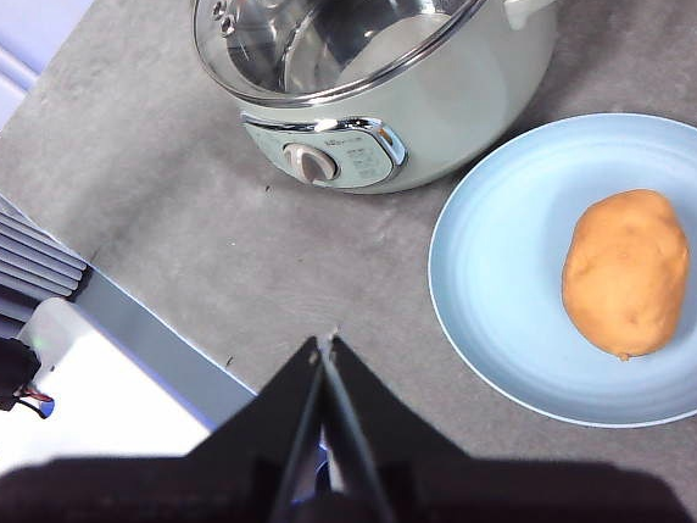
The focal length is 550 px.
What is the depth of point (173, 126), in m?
0.61
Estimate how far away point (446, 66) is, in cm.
32.5
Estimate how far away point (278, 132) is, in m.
0.38
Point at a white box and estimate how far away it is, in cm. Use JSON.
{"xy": [109, 406], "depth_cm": 51.2}
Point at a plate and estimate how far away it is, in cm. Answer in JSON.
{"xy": [497, 284], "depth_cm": 37.6}
